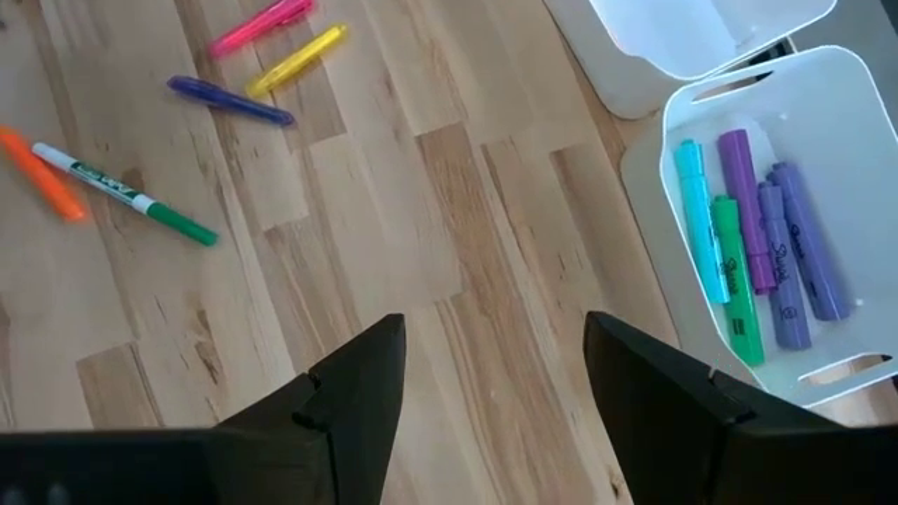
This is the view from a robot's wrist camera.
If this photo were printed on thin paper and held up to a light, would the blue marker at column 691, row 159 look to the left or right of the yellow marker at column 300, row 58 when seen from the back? left
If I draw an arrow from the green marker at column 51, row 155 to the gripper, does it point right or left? right
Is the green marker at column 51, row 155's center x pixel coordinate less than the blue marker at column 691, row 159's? yes
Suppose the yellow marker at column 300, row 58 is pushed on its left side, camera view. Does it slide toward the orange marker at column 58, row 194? no
